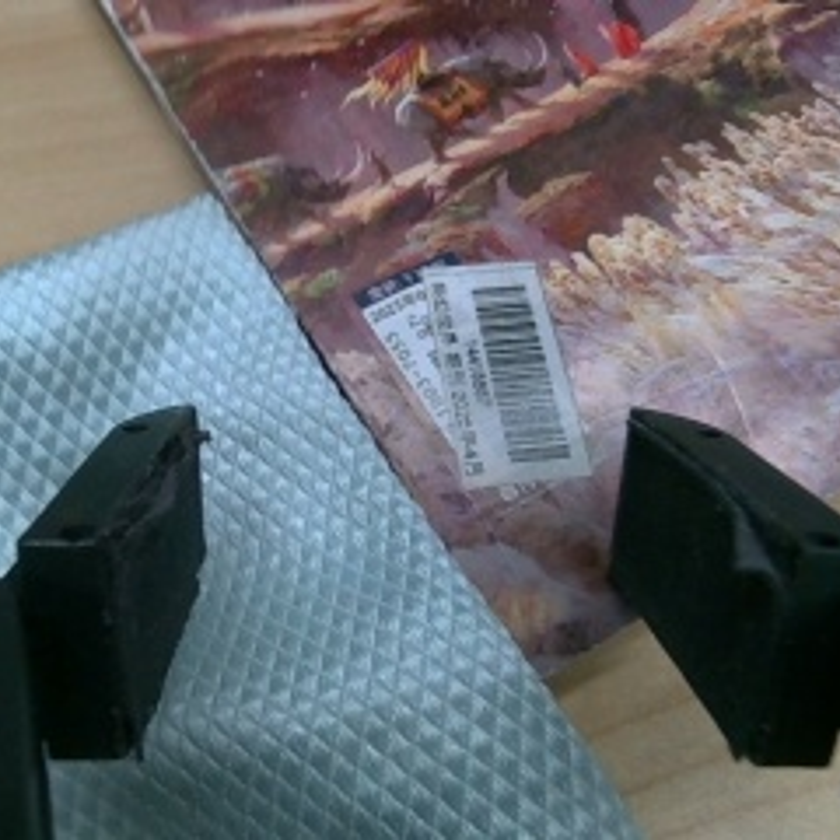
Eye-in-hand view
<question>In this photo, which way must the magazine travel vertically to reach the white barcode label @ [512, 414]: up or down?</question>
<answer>down</answer>
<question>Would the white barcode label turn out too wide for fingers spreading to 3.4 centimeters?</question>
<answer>no</answer>
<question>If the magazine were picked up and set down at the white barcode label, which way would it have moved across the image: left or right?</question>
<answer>left</answer>
